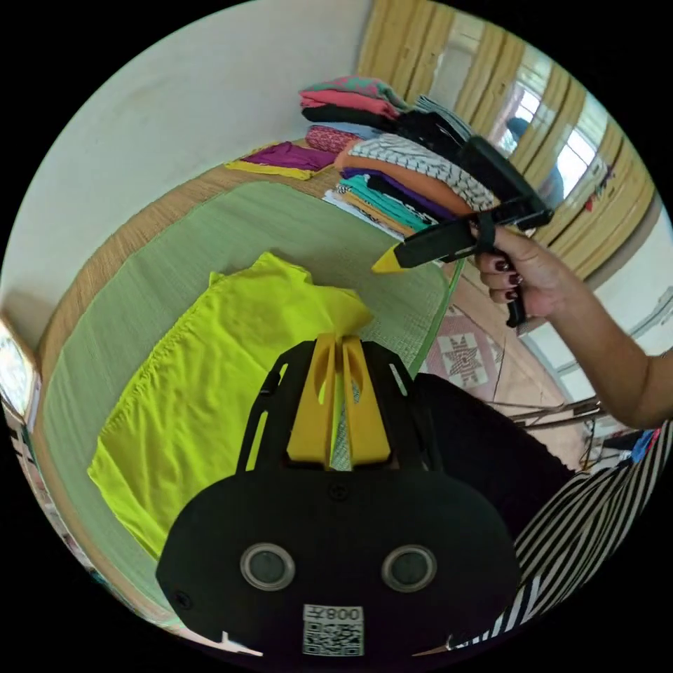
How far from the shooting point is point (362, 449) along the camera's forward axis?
6.4 centimetres

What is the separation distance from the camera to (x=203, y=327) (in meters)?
0.325

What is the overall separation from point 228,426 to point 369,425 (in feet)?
0.950

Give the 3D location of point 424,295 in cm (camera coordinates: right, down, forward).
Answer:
(20.5, -11.3, 43.8)

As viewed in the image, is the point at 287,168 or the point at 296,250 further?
the point at 287,168

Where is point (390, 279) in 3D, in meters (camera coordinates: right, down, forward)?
(0.122, -0.149, 0.441)

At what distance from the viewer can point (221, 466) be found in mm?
242

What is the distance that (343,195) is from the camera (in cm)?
49.2

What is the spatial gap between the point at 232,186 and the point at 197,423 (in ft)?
2.551

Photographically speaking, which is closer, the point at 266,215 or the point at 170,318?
the point at 170,318

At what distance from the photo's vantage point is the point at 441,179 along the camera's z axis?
1.089 ft

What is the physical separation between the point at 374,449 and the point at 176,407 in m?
0.367

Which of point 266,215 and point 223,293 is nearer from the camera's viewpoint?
point 223,293

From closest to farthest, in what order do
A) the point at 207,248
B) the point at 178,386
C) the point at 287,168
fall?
the point at 178,386
the point at 207,248
the point at 287,168

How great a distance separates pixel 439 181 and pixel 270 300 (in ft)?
1.574

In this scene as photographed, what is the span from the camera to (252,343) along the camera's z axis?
1.075 feet

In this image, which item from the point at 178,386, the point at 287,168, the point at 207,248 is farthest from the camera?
the point at 287,168

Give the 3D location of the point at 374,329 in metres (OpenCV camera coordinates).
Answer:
(0.071, -0.027, 0.388)

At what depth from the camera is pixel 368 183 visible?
434mm

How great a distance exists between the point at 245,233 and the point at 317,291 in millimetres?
287

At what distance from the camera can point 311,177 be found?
59.9 centimetres

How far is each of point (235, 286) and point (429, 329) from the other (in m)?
0.426

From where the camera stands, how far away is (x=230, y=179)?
54.5 cm
